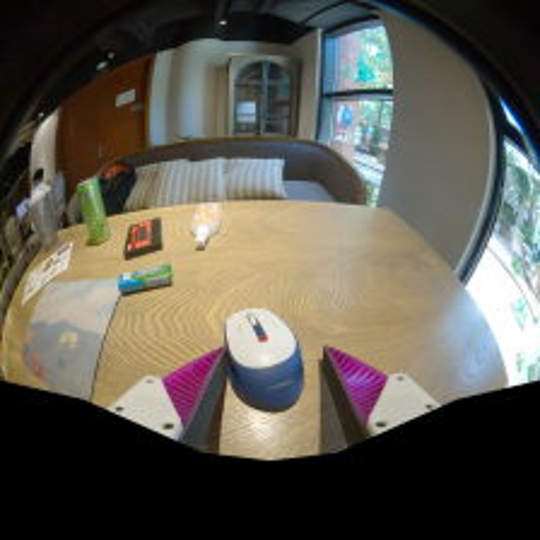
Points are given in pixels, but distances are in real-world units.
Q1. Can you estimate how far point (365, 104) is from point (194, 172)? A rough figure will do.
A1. About 143 centimetres.

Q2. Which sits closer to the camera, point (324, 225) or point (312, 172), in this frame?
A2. Point (324, 225).

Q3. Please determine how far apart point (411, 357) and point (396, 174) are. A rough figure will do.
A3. About 106 centimetres.

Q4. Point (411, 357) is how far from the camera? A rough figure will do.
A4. About 19 centimetres.

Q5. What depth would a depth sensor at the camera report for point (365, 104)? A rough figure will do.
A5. About 116 centimetres.

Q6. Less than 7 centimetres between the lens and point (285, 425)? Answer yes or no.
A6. No.

